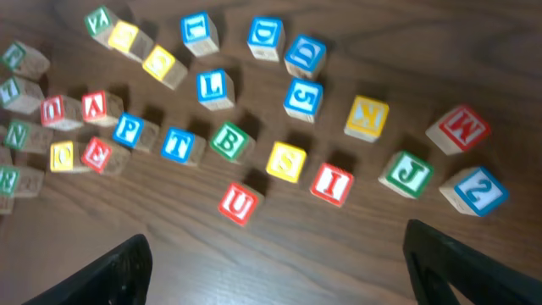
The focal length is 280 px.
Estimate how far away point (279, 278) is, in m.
0.269
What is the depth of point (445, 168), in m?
0.254
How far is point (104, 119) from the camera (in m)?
0.305
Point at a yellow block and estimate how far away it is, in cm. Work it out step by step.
Pixel: (289, 156)
Edge pixels: (280, 178), (291, 145)
Apparent size = sqrt((291 - 280)**2 + (178 - 145)**2) = 35 px
Real size ~ 3.2 cm
Depth = focal length * real size / apparent size = 280 * 3.2 / 35 = 25.6 cm
